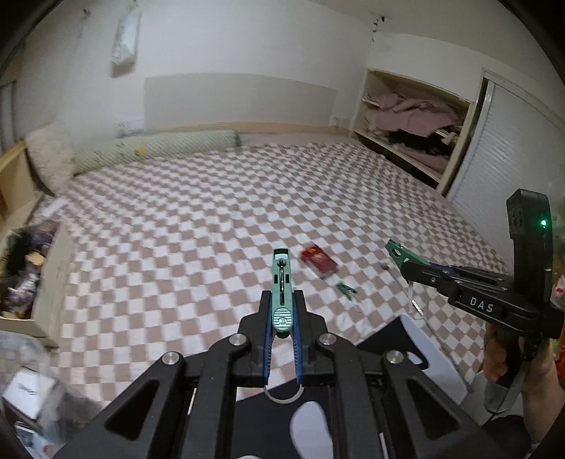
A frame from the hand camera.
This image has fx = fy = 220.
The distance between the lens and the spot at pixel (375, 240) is 0.64 m.
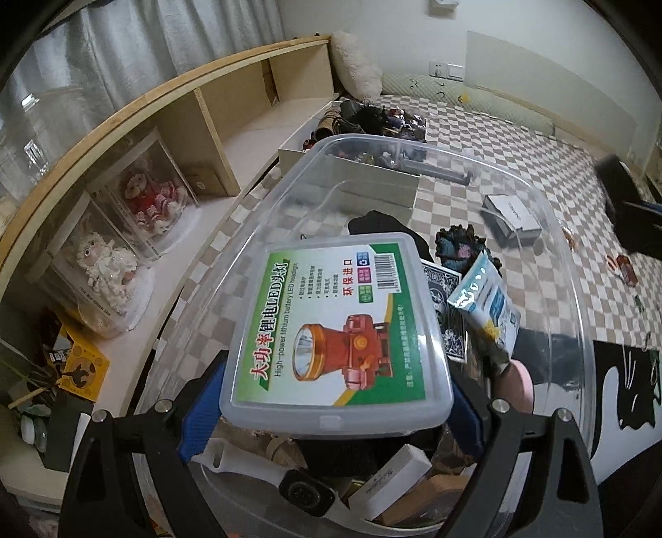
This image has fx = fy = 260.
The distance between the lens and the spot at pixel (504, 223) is 0.38 m.
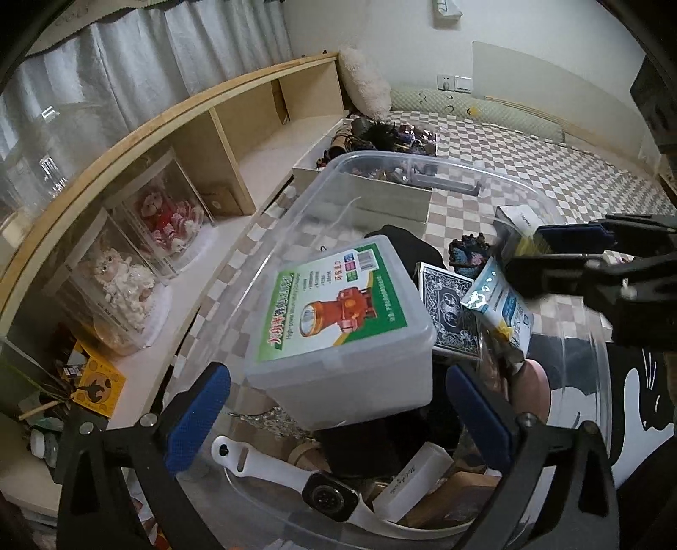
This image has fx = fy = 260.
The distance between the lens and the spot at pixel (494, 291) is 0.18 m.
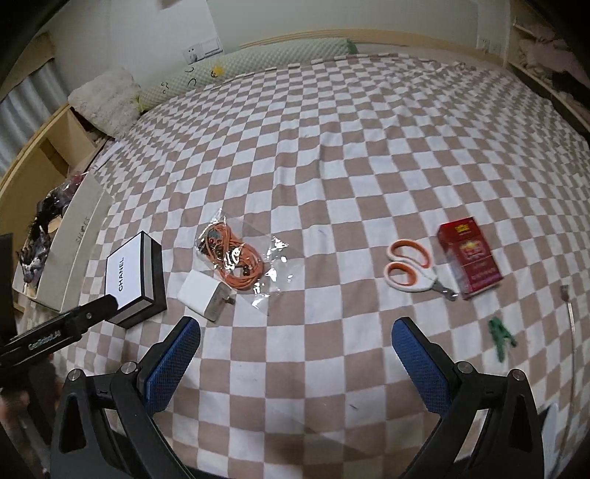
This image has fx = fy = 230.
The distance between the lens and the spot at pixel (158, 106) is 0.63 m.
